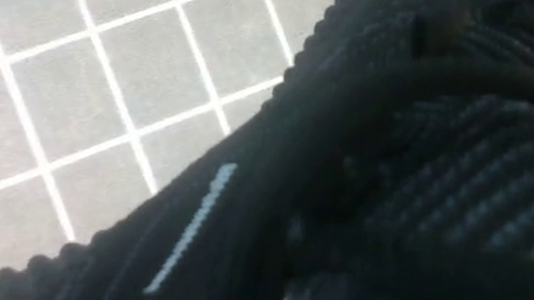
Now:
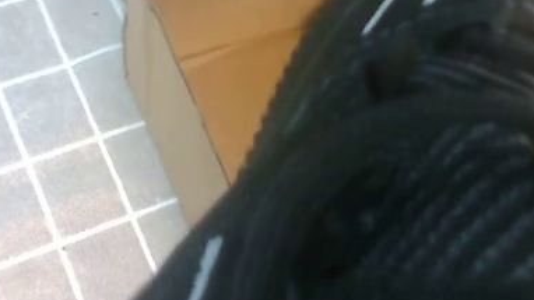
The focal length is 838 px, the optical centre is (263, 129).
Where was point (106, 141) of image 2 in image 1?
out of view
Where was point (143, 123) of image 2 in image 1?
out of view
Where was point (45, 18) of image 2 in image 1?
out of view
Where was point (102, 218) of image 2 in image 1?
out of view
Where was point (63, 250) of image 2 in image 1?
out of view
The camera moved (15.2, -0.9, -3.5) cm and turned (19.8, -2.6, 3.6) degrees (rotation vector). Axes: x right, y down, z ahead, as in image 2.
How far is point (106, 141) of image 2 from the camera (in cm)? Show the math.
Match in image 1: out of view, so can't triangulate
Estimated depth ≈ 45.3 cm
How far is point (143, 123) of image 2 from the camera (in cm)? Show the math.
Match in image 1: out of view, so can't triangulate
Estimated depth ≈ 46.1 cm
